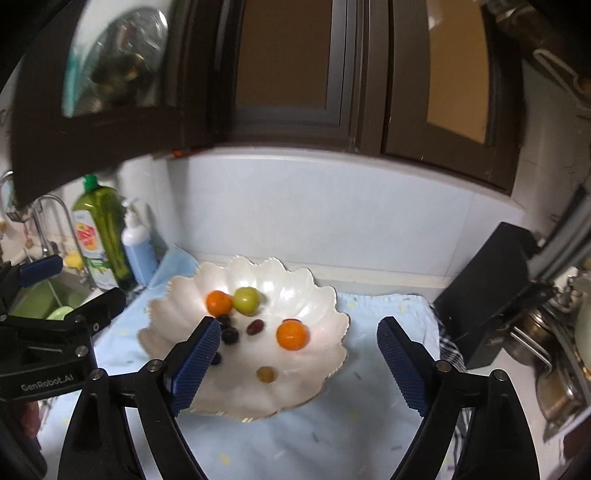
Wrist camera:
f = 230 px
Prompt: How far into the scene is the black box at x=491, y=295, counting from the camera? Use a full sentence.
Response: From the viewpoint of this photo, the black box at x=491, y=295 is 0.231 m away.

Prompt: What depth does the camera see the bowl at x=325, y=314 at? Use a full sentence.
Response: The camera is separated from the bowl at x=325, y=314 by 0.322 m.

Prompt: How far into the scene is the green fruit at x=246, y=300, counting from the camera? Use a full sentence.
Response: The camera is separated from the green fruit at x=246, y=300 by 0.340 m.

Prompt: the spot at x=159, y=124 or the spot at x=207, y=290 nearer to camera
Use a full sentence.
Response: The spot at x=159, y=124 and the spot at x=207, y=290 differ in depth, and the closer of them is the spot at x=159, y=124.

Prompt: Depth reading at the spot at x=277, y=280? Tell me briefly.
Response: The depth at the spot at x=277, y=280 is 0.390 m.

Prompt: In this picture, how far from the camera is the spot at x=186, y=262? Use a full sentence.
Response: From the viewpoint of this photo, the spot at x=186, y=262 is 0.408 m away.

